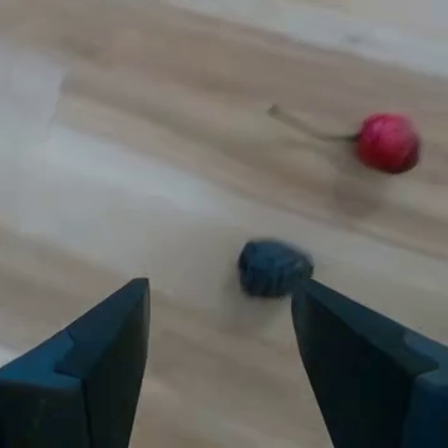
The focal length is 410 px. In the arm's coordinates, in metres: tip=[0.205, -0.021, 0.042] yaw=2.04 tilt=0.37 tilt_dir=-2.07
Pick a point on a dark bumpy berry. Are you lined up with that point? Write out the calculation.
Dark bumpy berry: pixel (275, 266)
Going straight down, the gripper lands at: (239, 267)
Offset right in the picture ≈ 0.013 m
Offset up in the picture ≈ 0.000 m
Picture right, in the arm's axes = (cos(yaw), sin(yaw)) = (cos(2.04), sin(2.04)) = (-0.452, 0.892)
Picture up, in the arm's axes = (-sin(yaw), cos(yaw)) = (-0.892, -0.452)
Move = offset right × picture right + offset up × picture up = 0.013 × (-0.452, 0.892) + 0.000 × (-0.892, -0.452) = (-0.006, 0.012) m
Goal = tip + move = (0.205, -0.021) + (-0.006, 0.012) = (0.199, -0.009) m
Distance to move = √((-0.006)² + 0.012²) = 0.013 m
Lined up (within 0.02 m)? 0.013 < 0.02, so yes
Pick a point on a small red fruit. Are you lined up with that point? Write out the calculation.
Small red fruit: pixel (388, 142)
Going straight down, the gripper lands at: (239, 267)
Offset right in the picture ≈ 0.051 m
Offset up in the picture ≈ 0.046 m
Picture right, in the arm's axes = (cos(yaw), sin(yaw)) = (cos(2.04), sin(2.04)) = (-0.452, 0.892)
Picture up, in the arm's axes = (-sin(yaw), cos(yaw)) = (-0.892, -0.452)
Move = offset right × picture right + offset up × picture up = 0.051 × (-0.452, 0.892) + 0.046 × (-0.892, -0.452) = (-0.064, 0.025) m
Goal = tip + move = (0.205, -0.021) + (-0.064, 0.025) = (0.141, 0.004) m
Distance to move = √((-0.064)² + 0.025²) = 0.069 m
Lined up (within 0.02 m)? 0.069 ≥ 0.02, so no
